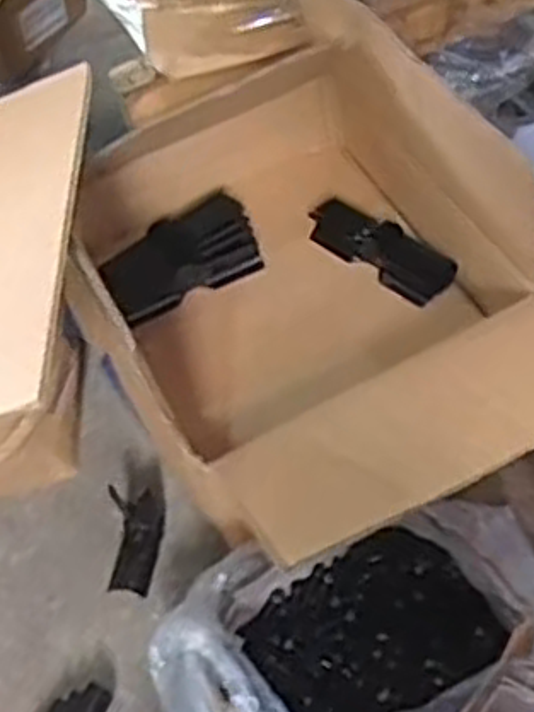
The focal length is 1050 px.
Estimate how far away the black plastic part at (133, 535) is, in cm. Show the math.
Edges: (144, 487), (144, 598)
Physical span: about 8.5 cm
Span in pixels = 598 - 487 = 111 px
Depth = focal length * physical span / span in pixels = 1050 * 8.5 / 111 = 80.4 cm
